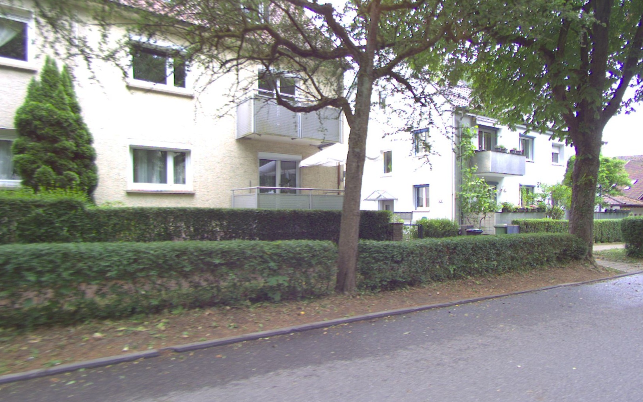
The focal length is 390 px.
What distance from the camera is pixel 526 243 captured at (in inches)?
419

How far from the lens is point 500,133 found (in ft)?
73.4

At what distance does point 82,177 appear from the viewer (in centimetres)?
940

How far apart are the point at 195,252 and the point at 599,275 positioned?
417 inches

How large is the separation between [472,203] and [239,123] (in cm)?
1252

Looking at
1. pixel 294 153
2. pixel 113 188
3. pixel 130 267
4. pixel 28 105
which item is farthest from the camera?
pixel 294 153

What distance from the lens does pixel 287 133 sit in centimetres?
1255

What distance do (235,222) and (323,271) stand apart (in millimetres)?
3883

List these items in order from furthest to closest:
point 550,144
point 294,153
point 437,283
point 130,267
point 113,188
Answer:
point 550,144
point 294,153
point 113,188
point 437,283
point 130,267

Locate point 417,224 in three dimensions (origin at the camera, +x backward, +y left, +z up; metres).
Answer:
(-13.91, -3.41, -0.81)

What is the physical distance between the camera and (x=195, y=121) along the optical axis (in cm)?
1206

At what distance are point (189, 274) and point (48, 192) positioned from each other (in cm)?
584

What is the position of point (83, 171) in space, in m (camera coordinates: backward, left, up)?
(-9.46, 5.90, 0.70)

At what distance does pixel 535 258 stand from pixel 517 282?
93.4 inches

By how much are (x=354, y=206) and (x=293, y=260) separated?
1533mm

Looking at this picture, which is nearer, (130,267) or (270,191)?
(130,267)

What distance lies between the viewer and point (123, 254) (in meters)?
4.70

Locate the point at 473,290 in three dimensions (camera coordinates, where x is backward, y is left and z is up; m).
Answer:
(-7.81, -3.04, -1.72)

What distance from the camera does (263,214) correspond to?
32.9ft

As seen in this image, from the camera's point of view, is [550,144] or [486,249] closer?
[486,249]

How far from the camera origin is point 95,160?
1045cm

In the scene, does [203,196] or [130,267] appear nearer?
[130,267]

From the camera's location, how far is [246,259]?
18.4 ft
